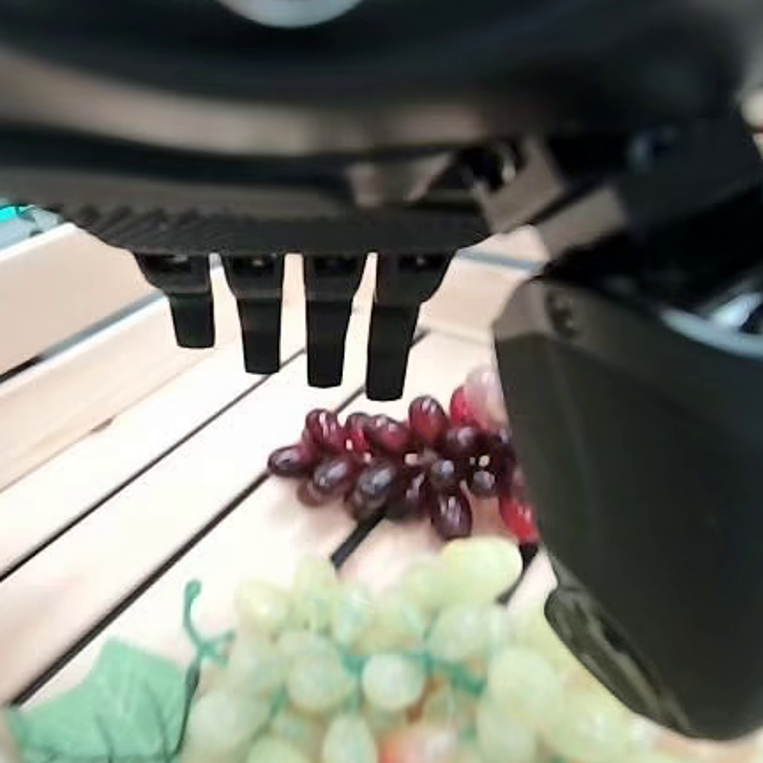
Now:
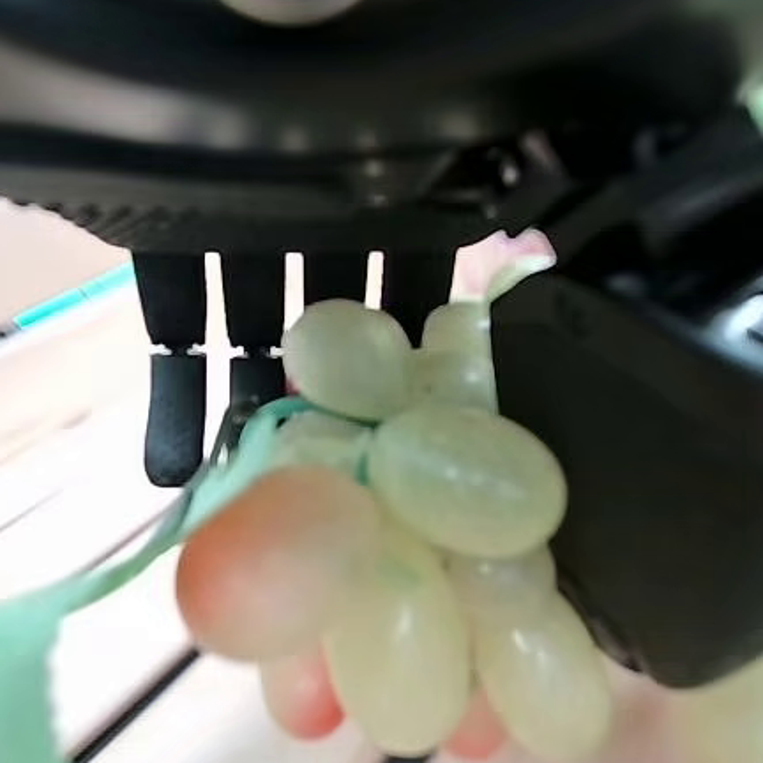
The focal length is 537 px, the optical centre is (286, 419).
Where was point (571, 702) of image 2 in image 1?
[548, 737]
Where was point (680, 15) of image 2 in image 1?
on the gripper
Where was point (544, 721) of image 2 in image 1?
[535, 746]
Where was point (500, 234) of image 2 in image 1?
on the gripper
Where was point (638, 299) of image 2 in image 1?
on the gripper
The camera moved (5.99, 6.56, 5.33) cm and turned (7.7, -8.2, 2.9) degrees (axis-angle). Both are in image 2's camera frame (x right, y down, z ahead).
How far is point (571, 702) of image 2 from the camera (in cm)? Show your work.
Match in image 1: (548, 737)
Lens distortion: small
Without the rotation = (548, 737) rotated by (-7.7, 8.2, -2.9) degrees = (707, 862)
Disparity in y = 862 - 702 = 160 px
Pixels from centre = 862 - 419 = 443 px
Depth = (focal length * move down - pixels from centre * move ahead) / disparity = (537 * 6.56 - 443 * 5.33) / 160 = (3522.72 - 2361.19) / 160 = 1161.53 / 160 = 7.3 cm
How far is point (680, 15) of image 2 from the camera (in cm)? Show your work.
Match in image 1: it moves with the camera, so can't triangulate
Estimated depth: about 4.0 cm
